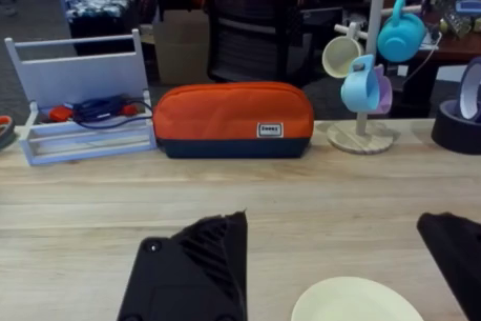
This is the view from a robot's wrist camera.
Longest visible extent of the orange pouch?
[a] 23 centimeters
[b] 37 centimeters
[c] 60 centimeters
a

With the gripper opened to 20 centimeters, will the orange pouch fit between the fingers?
[a] No
[b] Yes
b

